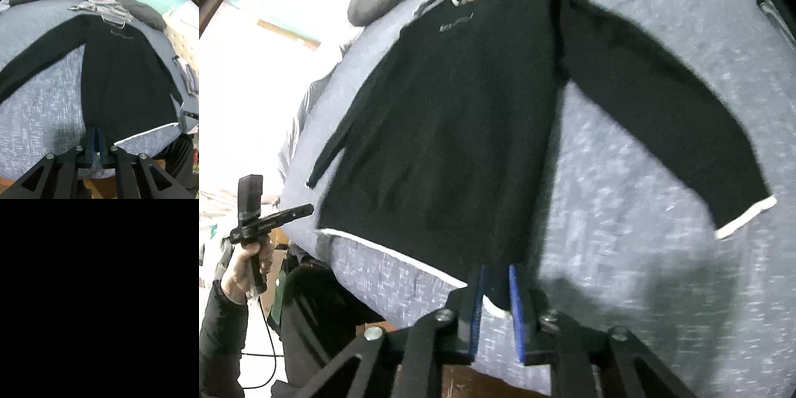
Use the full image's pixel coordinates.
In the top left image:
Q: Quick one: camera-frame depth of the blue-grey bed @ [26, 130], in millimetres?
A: roughly 137 mm
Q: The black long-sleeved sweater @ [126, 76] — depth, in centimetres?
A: roughly 26.9 cm
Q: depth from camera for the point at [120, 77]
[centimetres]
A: roughly 25.9 cm
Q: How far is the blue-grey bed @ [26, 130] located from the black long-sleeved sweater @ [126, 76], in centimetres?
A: roughly 28.8 cm
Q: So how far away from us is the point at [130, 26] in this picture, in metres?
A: roughly 0.425 m
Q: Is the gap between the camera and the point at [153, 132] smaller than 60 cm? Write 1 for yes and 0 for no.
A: 1
